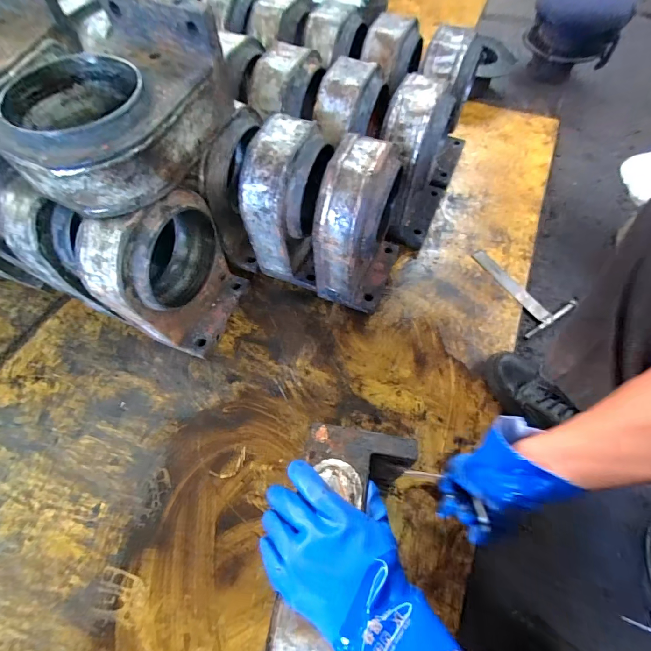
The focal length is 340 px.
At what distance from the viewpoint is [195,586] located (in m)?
0.541

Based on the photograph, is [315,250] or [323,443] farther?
[315,250]

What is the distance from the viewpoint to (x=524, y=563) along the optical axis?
56.2 centimetres

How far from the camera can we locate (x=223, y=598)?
1.747ft

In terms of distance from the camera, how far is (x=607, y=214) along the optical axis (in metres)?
0.954

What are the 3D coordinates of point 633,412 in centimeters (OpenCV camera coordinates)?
(29.9, 8.4, 33.3)

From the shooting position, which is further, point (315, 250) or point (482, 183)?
point (482, 183)

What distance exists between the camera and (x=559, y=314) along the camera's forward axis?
2.548 feet

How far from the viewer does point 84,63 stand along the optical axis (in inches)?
19.07

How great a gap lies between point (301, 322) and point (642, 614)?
29.21 inches

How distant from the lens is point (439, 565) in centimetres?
54.8

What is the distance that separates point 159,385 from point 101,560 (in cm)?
29.4

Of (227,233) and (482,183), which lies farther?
(482,183)

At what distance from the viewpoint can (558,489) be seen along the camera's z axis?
1.288ft

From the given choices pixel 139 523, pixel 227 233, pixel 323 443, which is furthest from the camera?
pixel 227 233

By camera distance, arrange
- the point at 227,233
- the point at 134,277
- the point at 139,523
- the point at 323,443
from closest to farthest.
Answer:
the point at 323,443 < the point at 134,277 < the point at 139,523 < the point at 227,233

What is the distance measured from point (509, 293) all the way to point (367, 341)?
0.363 metres

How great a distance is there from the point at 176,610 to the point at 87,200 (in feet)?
2.006

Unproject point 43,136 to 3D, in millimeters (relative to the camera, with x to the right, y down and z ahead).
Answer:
(-332, -223, 405)

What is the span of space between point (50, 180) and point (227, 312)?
36.7cm

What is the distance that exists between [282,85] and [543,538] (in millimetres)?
954

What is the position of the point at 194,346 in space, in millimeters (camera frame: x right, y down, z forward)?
(-270, 43, 706)

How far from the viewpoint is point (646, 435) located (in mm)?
322
